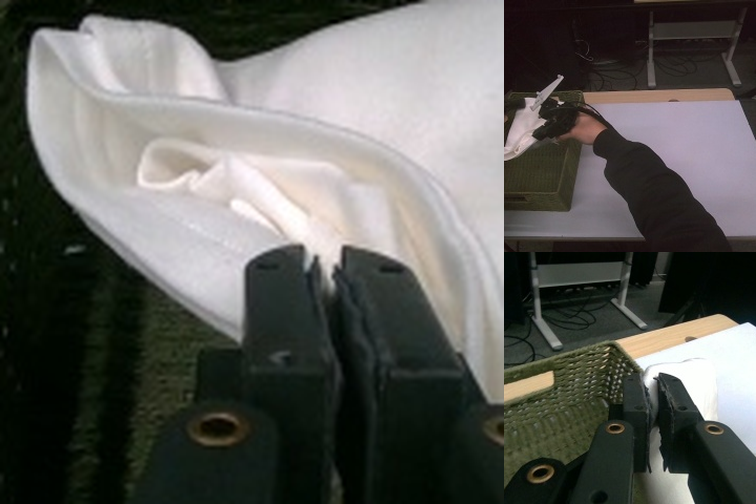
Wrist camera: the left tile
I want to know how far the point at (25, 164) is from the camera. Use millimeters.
309 mm
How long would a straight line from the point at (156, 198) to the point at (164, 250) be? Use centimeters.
1.6 cm
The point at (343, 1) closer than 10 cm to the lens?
no
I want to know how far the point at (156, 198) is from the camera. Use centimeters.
13.6 cm
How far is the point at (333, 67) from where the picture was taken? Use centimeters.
16.7 cm
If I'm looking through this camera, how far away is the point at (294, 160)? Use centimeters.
14.4 cm
